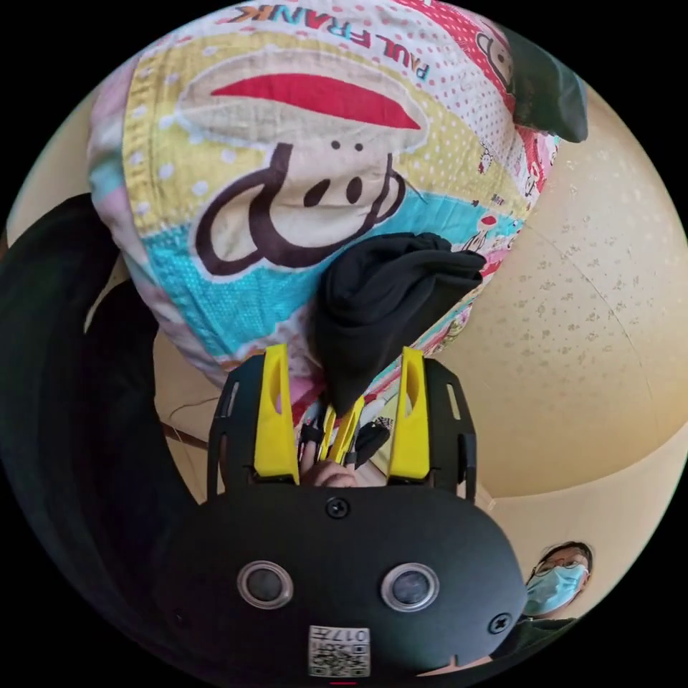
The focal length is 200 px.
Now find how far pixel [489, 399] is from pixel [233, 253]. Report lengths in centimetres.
207.4

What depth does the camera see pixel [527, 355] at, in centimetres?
114.7

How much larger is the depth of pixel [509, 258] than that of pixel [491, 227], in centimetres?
52.4

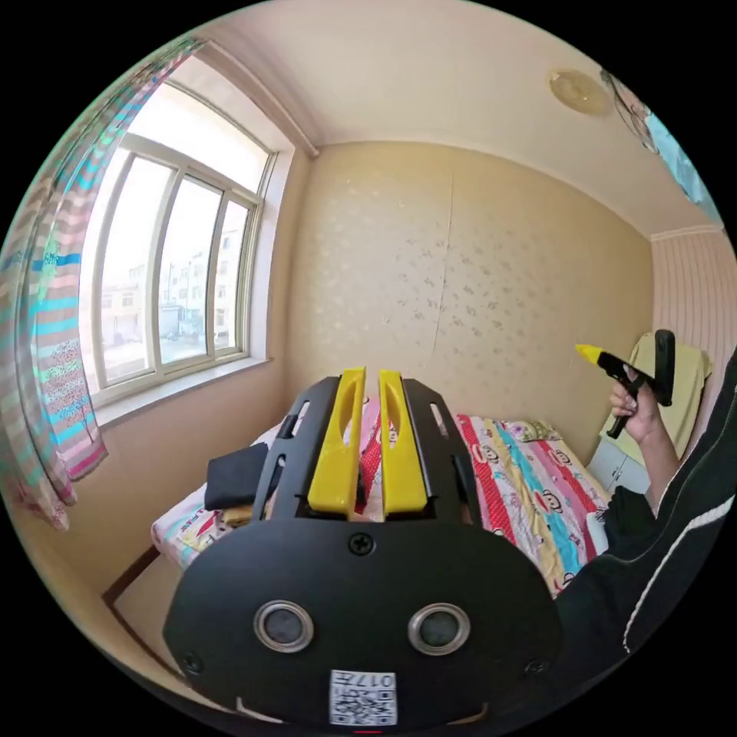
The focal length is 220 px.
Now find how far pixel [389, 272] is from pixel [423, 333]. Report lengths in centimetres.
49.5

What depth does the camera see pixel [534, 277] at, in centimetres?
120.6

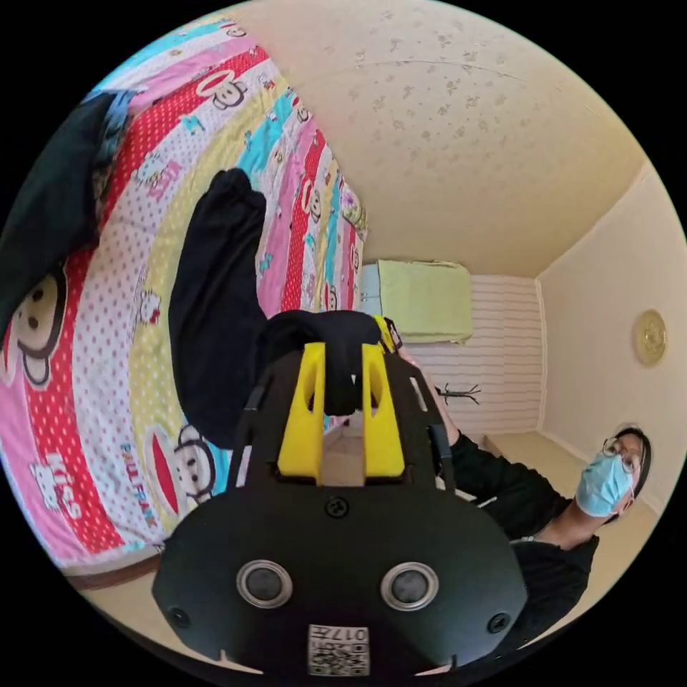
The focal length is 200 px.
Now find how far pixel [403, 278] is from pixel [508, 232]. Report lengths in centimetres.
122.4

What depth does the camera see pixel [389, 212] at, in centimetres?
136.8

